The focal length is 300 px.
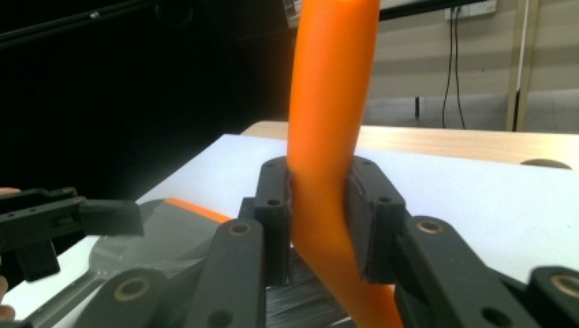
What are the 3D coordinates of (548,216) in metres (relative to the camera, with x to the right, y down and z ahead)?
(0.234, 0.048, 0.266)

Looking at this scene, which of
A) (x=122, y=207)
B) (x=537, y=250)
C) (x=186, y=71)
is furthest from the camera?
(x=186, y=71)

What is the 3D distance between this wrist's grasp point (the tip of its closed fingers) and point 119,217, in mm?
148

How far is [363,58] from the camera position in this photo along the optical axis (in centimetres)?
8.2

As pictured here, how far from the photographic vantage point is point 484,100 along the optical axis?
1.523m

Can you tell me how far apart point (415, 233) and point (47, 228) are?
209mm

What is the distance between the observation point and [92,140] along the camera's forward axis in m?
0.995

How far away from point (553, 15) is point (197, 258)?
1.389 meters

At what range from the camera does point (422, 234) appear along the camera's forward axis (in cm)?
6.6

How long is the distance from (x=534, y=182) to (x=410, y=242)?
0.326 meters

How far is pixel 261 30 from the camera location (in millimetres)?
1261

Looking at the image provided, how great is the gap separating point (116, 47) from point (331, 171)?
3.963ft

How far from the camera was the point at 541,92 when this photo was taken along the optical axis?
1.357 metres

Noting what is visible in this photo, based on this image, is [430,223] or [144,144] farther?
[144,144]

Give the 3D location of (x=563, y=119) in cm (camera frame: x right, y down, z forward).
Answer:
(115.2, -18.3, 123.7)

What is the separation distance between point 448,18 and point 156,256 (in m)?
1.340

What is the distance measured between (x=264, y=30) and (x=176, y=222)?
1.059 metres

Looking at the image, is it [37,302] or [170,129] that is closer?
[37,302]

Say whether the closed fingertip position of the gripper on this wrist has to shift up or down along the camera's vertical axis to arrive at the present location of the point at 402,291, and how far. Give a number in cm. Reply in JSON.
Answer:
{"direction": "down", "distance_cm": 2.3}

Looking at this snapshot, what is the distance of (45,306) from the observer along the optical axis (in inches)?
12.14

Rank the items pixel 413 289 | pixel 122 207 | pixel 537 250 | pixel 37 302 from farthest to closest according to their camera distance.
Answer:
pixel 37 302 → pixel 537 250 → pixel 122 207 → pixel 413 289

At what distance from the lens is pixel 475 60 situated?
4.000 ft

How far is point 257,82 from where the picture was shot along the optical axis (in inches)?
53.85

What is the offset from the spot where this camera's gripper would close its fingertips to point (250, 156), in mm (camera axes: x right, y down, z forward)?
(-78, -19, 425)

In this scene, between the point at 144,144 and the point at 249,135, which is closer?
the point at 249,135

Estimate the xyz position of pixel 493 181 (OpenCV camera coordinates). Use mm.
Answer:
(221, 19, 318)

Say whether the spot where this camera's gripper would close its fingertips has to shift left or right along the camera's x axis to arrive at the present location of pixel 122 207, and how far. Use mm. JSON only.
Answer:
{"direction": "left", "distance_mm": 117}
